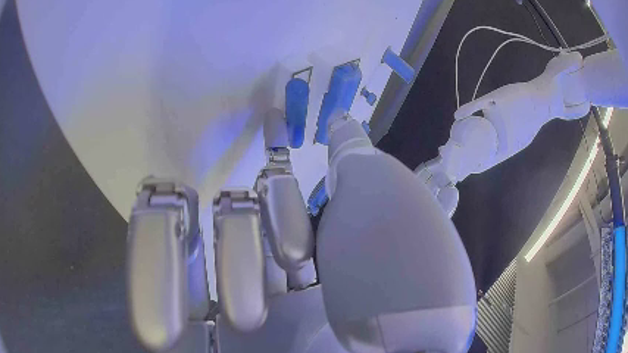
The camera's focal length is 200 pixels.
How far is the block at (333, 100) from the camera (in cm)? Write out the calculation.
True size ≈ 2.3 cm
Edge pixels: (323, 97), (350, 106)
Size in the image = √((350 - 323)² + (106 - 97)²) = 28 px
Depth = focal length · true size / size in the image = 200 · 2.3 / 28 = 16.4 cm
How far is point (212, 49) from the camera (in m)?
0.077
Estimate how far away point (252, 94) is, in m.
0.113
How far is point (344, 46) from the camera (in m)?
0.159
